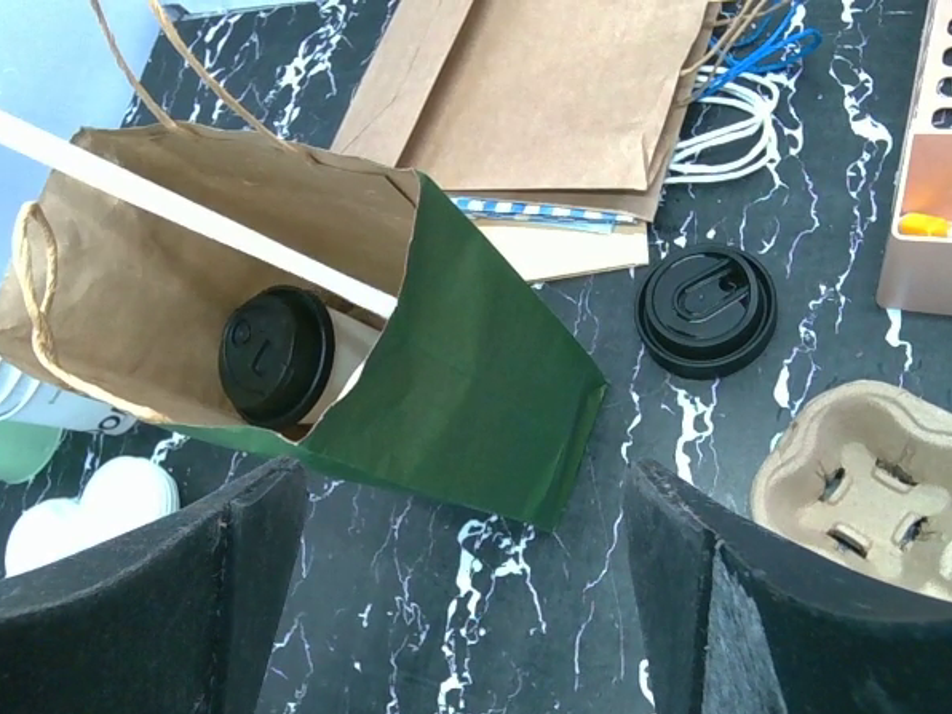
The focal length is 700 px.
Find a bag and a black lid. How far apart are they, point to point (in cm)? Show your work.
Bag: pixel (457, 427), depth ~ 31.4 cm
Black lid: pixel (706, 291), depth ~ 44.1 cm
Offset in the image plane ~ 17.2 cm
Depth offset = 44.1 - 31.4 = 12.7 cm
Straight-line distance = sqrt(offset in the image plane**2 + depth offset**2) = sqrt(17.2**2 + 12.7**2) = 21.4 cm
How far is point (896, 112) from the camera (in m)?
0.456
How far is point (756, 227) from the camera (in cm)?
46.9
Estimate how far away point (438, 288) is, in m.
0.271
